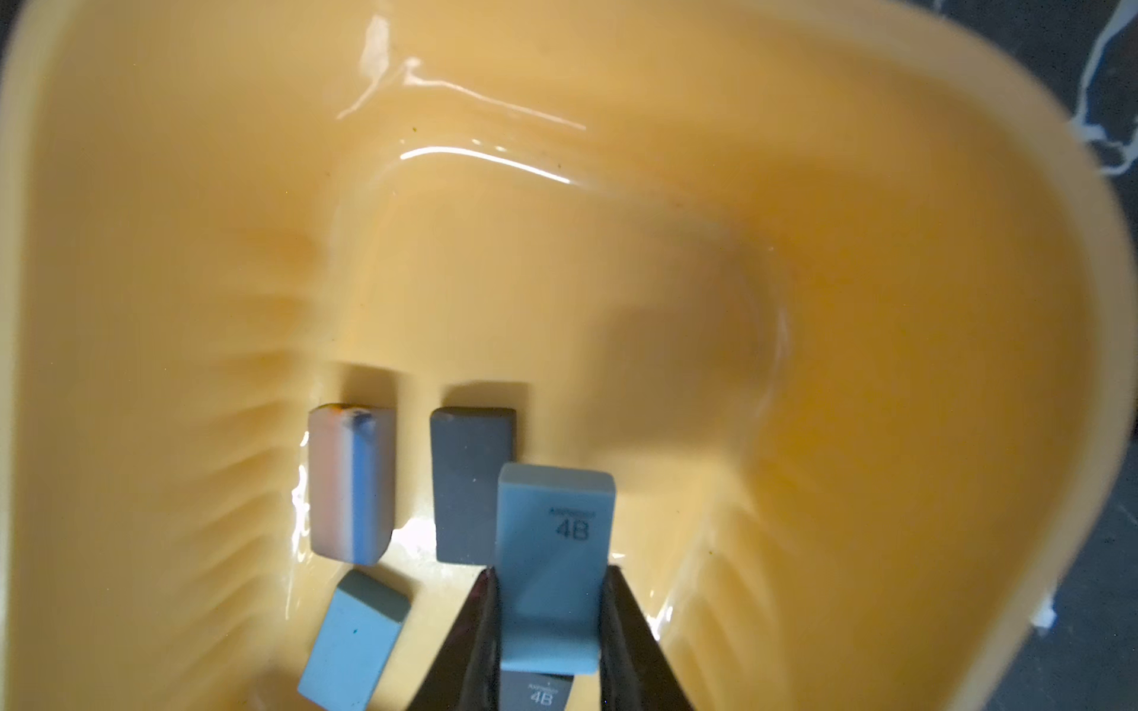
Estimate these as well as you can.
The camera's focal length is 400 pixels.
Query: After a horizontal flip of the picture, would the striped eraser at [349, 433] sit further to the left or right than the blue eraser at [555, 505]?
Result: right
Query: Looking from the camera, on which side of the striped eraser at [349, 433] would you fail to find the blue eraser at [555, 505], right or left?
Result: left
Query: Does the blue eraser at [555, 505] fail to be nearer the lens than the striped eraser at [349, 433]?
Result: no
